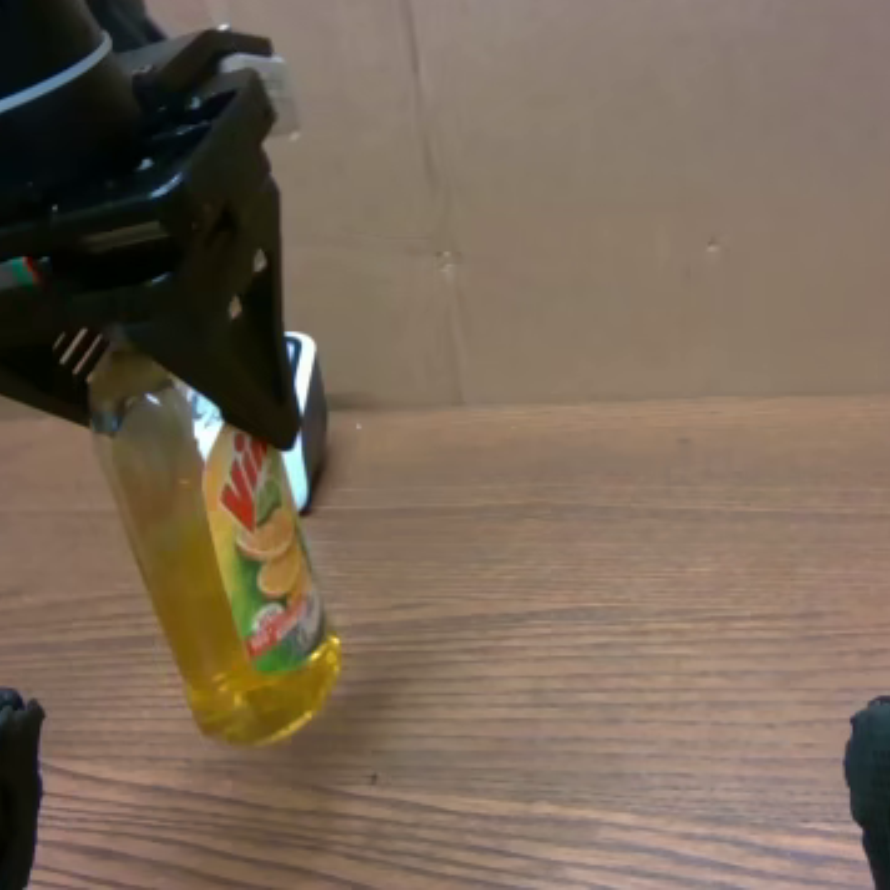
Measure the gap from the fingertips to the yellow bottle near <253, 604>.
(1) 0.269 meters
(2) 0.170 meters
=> 2
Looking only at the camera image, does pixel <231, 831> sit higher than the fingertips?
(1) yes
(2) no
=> 2
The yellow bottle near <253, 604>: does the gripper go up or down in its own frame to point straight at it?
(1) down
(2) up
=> 1
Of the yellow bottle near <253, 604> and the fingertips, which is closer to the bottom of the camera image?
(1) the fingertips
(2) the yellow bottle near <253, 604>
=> 1
